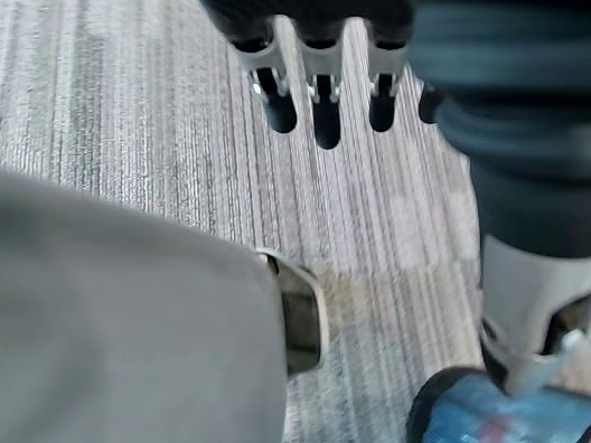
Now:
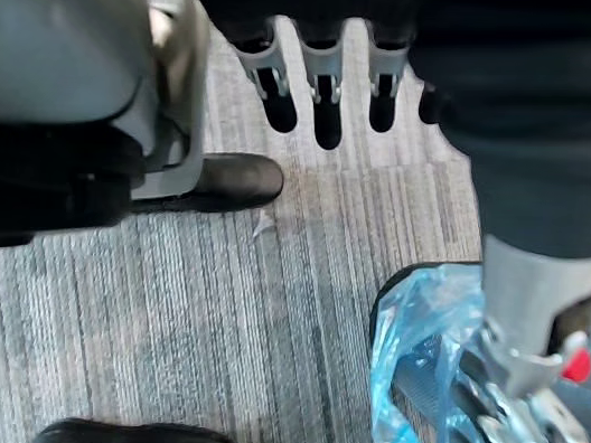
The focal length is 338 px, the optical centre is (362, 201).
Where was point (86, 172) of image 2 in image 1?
moved
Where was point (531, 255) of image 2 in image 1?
on the gripper
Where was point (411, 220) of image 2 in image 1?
[442, 321]
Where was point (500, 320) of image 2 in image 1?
on the gripper
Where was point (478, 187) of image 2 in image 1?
on the gripper
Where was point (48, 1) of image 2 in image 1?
moved
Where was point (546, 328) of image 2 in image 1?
on the gripper
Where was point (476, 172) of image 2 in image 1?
on the gripper
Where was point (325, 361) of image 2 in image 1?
out of view
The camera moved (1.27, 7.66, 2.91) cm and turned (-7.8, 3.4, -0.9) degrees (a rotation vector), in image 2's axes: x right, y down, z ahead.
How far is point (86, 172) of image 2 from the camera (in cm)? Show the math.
Same point in image 1: it moved, so can't triangulate
Depth by eye ≈ 10.1 cm
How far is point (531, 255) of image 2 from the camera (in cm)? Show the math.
Same point in image 1: it moves with the camera, so can't triangulate
Depth by eye ≈ 6.1 cm
